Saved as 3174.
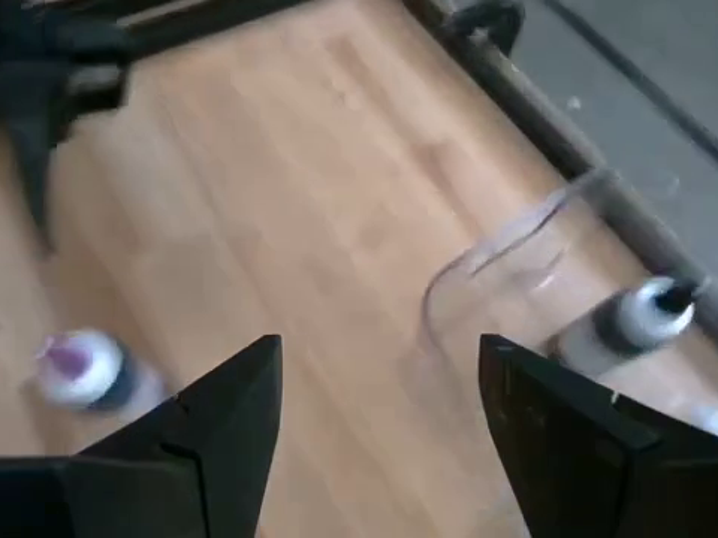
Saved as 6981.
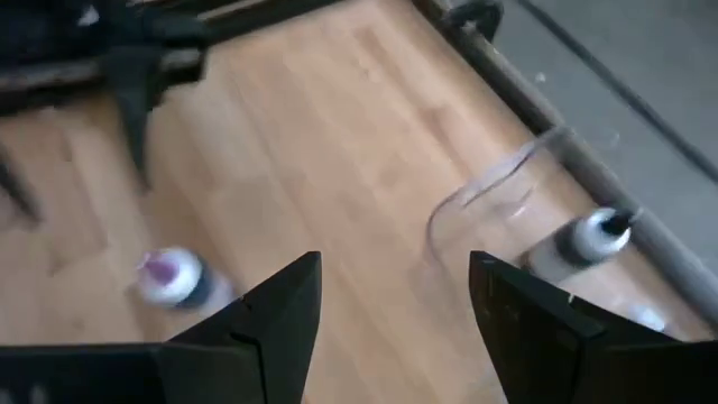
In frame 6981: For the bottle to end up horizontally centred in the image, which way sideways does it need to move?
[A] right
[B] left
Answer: B
